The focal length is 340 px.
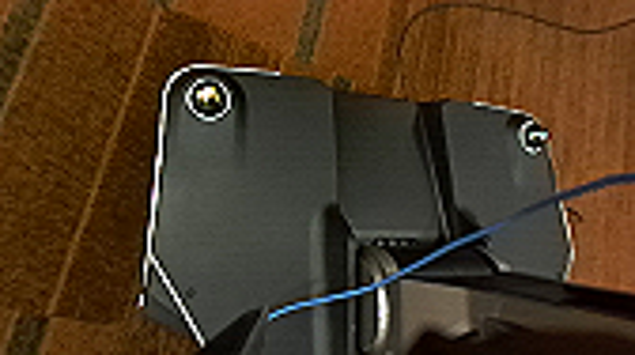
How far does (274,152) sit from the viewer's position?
44.5 centimetres

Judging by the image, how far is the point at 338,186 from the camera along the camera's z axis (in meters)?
0.490

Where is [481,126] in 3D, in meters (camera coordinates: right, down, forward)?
(0.279, -0.087, 0.582)

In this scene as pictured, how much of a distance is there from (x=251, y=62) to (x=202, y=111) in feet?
1.230

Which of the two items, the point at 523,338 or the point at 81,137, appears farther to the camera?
the point at 81,137

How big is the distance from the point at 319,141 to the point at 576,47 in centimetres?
105.3

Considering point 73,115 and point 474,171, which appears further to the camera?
point 73,115

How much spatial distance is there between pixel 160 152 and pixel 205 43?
0.408 metres

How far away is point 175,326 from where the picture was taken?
15.26 inches

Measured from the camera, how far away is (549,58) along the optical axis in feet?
3.382

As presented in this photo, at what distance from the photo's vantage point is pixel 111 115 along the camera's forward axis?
2.163ft

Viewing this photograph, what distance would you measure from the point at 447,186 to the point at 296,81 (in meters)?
0.284

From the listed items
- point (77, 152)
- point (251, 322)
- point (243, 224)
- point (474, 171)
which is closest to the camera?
point (251, 322)

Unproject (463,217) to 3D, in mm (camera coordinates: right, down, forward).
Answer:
(222, 60, 523)

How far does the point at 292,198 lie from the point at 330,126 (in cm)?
11.8

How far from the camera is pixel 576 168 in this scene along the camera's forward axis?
1057 millimetres

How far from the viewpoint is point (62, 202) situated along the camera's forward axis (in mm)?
617

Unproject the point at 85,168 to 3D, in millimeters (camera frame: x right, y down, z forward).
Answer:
(-430, -18, 636)

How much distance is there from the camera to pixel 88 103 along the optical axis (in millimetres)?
645

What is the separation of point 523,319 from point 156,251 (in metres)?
0.348

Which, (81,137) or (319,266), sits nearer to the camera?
(319,266)

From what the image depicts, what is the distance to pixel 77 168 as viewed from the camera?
631 millimetres

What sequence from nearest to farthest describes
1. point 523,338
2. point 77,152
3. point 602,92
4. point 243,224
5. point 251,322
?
point 251,322, point 523,338, point 243,224, point 77,152, point 602,92
